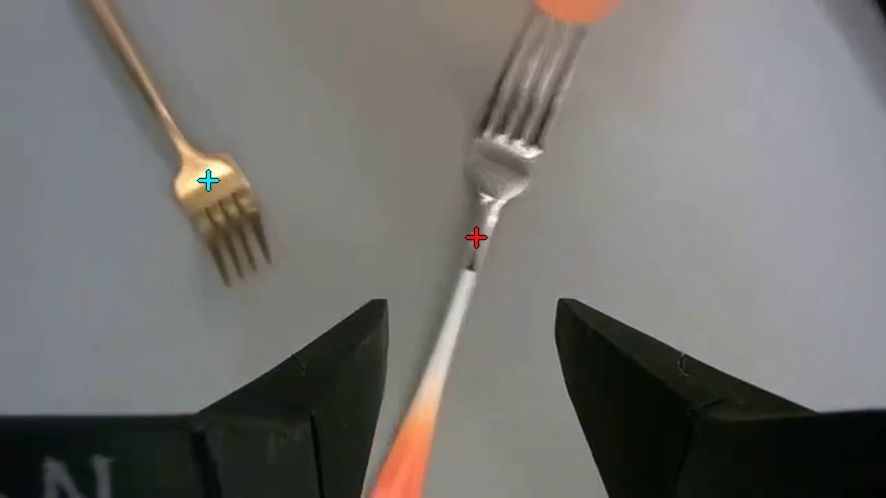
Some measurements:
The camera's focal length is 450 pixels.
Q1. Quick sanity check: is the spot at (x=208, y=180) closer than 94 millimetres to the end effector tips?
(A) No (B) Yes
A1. (A)

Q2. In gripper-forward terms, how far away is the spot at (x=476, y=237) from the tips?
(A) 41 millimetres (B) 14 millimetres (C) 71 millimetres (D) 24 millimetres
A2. (C)

